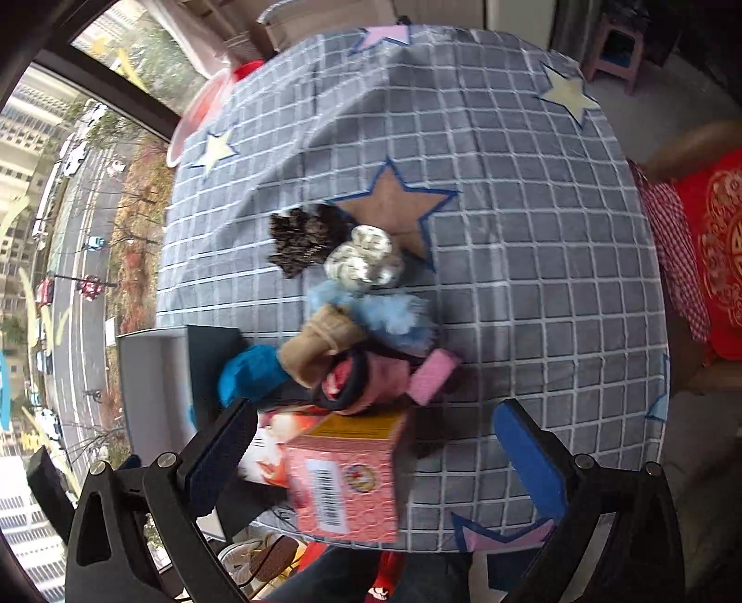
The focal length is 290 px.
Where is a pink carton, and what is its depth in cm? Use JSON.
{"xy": [348, 465], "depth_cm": 15.5}
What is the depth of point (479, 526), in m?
0.26
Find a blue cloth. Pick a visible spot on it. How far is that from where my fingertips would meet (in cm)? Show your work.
Where the fingertips would meet: at (376, 396), depth ≈ 12.9 cm
Blue cloth: at (395, 319), depth ≈ 24.5 cm
Forward = object depth − fingertip depth = 24.5 − 12.9 = 11.6 cm
Right of the fingertips ≈ 1.7 cm
Down from the fingertips ≈ -3.5 cm
Distance = √(forward² + right² + down²) = √(11.6² + 1.7² + (-3.5)²) = 12.2 cm
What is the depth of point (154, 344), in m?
0.39
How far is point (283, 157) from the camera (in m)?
0.34
